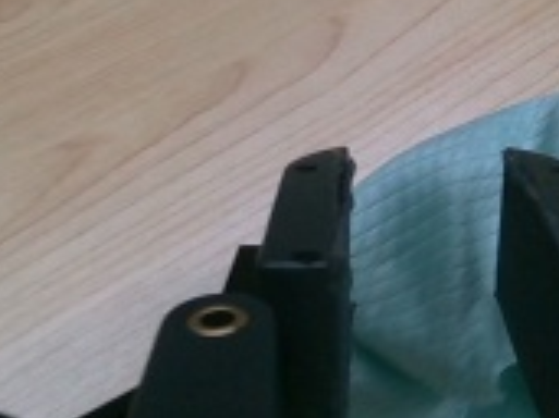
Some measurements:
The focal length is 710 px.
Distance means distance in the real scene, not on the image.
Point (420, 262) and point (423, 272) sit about 0.2 cm from each other.
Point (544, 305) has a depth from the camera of 8.3 cm.
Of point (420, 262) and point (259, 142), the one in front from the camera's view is point (420, 262).
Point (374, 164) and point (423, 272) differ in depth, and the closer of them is point (423, 272).
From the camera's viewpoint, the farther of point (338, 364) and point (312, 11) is point (312, 11).
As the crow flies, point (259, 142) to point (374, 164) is 3.1 cm.
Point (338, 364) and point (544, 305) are 2.6 cm apart.
